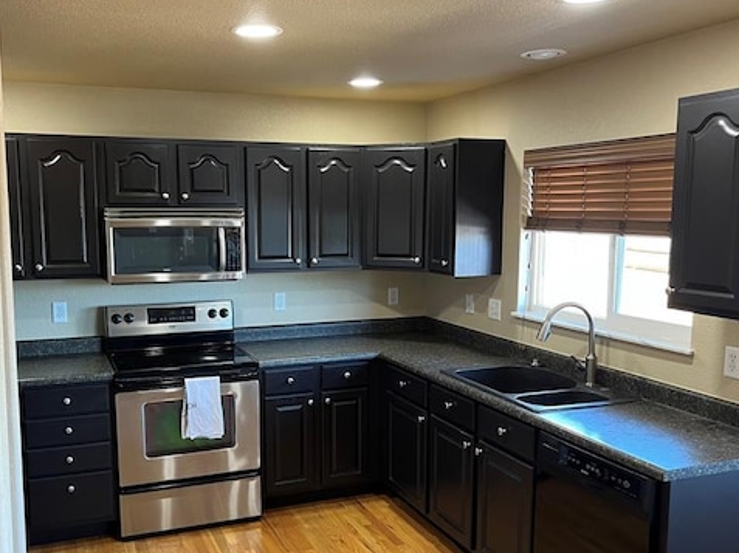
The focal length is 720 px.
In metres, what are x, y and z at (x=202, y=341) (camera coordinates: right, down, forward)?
(-1.01, 0.39, 4.26)

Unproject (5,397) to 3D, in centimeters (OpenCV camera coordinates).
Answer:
(-103, 34, 197)

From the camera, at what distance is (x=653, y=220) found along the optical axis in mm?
3070

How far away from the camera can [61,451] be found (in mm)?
3507

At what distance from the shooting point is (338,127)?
469 cm

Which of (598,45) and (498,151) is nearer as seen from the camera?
(598,45)

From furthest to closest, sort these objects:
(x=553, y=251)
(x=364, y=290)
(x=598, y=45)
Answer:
1. (x=364, y=290)
2. (x=553, y=251)
3. (x=598, y=45)

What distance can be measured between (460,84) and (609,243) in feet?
4.29

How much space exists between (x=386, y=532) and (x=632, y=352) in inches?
63.6

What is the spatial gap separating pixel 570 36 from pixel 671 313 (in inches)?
47.9

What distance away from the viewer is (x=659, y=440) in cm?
257

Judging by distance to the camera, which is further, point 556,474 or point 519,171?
point 519,171

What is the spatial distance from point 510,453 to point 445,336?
1.66 m

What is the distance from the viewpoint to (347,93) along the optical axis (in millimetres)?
4434

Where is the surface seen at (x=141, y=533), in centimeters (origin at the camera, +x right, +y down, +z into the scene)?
(-120, 136, 368)

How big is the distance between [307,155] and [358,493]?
2.07 m

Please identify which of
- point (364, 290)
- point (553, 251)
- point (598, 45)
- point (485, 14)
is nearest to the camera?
point (485, 14)

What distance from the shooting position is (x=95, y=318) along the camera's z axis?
4081 mm

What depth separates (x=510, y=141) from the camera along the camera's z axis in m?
4.01

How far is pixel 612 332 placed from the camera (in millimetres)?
3329

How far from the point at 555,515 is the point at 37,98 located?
338cm

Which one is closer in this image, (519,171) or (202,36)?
(202,36)

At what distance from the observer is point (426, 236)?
421 cm
